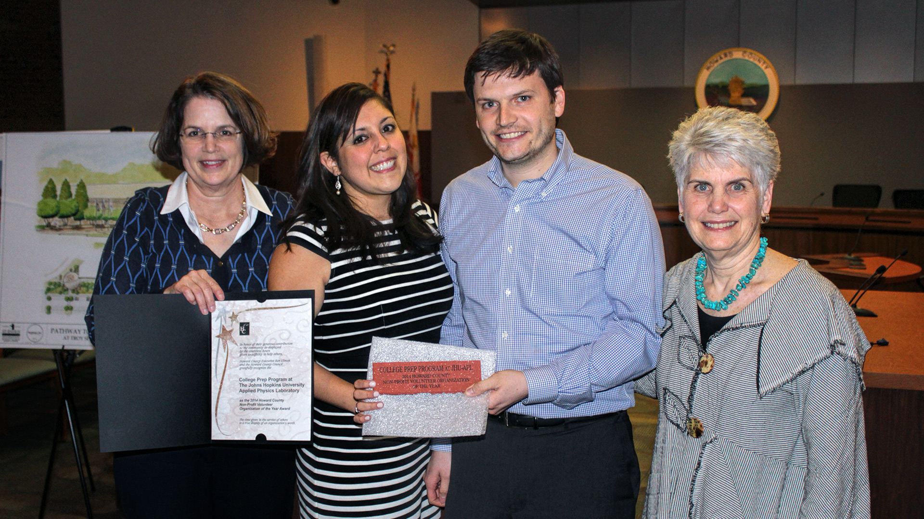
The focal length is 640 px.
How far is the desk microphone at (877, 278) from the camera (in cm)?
290.4
